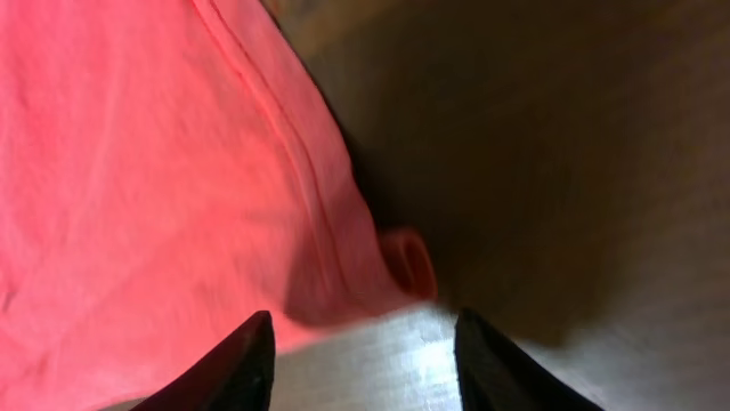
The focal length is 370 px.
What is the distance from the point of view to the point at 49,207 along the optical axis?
157 millimetres

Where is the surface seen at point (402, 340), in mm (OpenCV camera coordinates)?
(12, 41, 111)

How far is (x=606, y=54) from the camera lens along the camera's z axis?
0.08 meters

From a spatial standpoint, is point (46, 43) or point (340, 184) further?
point (46, 43)

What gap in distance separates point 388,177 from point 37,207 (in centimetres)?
15.9

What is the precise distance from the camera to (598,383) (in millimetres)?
93

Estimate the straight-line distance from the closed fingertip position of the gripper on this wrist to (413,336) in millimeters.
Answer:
21

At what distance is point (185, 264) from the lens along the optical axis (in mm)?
134

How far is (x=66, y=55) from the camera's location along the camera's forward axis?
13.9 centimetres

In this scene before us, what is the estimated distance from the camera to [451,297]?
0.338 ft

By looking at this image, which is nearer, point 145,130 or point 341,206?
point 341,206

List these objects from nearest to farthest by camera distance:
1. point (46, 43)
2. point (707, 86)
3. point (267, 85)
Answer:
point (707, 86)
point (267, 85)
point (46, 43)

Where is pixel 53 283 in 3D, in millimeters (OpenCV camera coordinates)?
(-135, 35, 160)

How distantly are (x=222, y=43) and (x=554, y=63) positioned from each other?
0.10 m

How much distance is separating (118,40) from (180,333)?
0.355 ft

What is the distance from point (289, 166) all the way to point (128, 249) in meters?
0.08

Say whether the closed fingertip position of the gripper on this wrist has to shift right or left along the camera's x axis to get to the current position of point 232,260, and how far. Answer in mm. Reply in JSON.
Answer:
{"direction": "left", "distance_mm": 44}

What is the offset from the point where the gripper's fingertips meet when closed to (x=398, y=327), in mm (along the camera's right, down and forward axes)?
(11, 2, 16)

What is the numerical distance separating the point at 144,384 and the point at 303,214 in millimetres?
105

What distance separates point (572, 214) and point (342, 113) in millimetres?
65

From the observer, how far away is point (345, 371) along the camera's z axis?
4.69 inches

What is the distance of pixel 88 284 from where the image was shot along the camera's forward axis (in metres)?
0.15

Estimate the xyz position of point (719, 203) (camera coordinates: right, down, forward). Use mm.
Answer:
(77, 0, 79)

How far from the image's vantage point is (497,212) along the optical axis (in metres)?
0.10

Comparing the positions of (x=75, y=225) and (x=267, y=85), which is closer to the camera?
(x=267, y=85)

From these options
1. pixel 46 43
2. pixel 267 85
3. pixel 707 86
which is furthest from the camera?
pixel 46 43

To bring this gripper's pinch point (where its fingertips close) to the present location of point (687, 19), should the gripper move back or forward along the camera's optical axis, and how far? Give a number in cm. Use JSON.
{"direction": "back", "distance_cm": 1.8}
